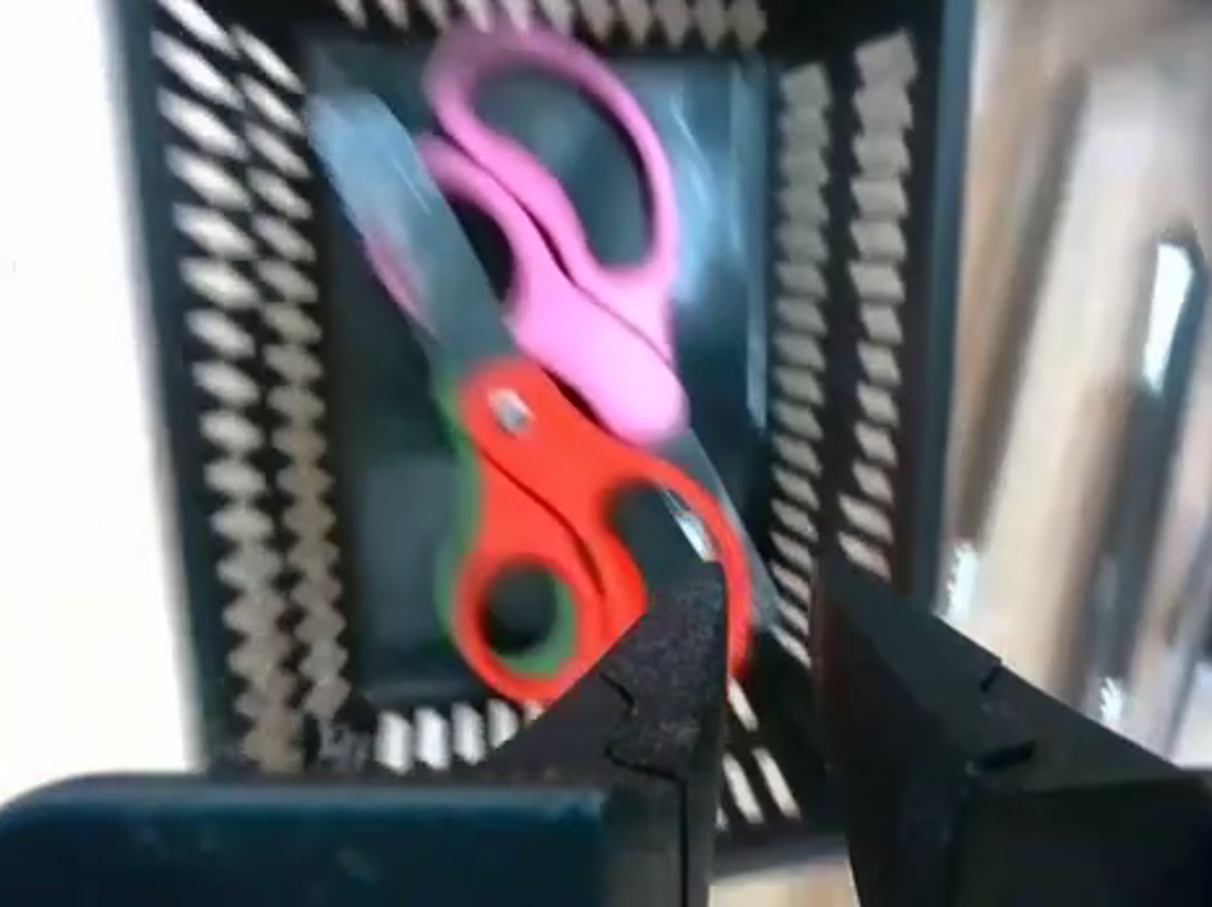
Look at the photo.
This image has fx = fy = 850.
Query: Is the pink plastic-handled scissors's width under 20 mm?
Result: No
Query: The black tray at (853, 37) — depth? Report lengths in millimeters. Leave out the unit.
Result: 136
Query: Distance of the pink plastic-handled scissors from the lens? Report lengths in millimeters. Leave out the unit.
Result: 154
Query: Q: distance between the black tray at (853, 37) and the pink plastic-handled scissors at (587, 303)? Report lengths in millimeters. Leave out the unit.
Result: 63
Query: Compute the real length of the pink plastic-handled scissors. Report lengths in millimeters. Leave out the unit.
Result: 79
